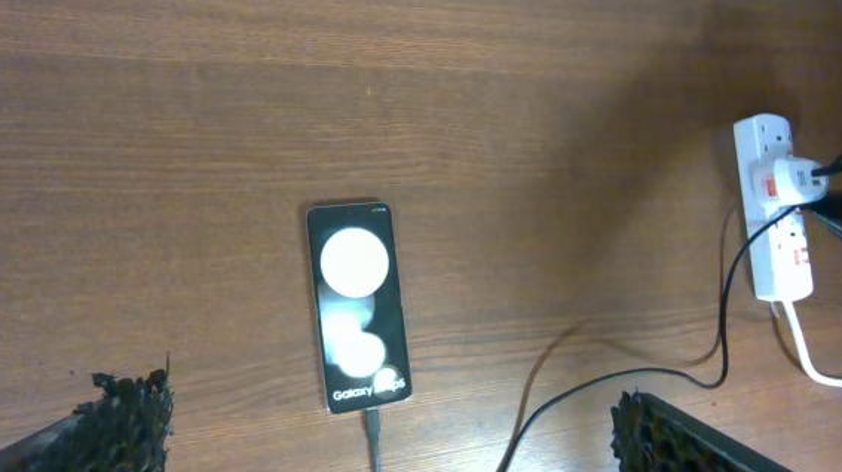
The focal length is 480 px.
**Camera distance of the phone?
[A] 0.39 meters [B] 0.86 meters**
A

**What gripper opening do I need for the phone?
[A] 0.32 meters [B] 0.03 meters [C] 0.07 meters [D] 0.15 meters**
C

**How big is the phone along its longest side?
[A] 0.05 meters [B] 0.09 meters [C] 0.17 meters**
C

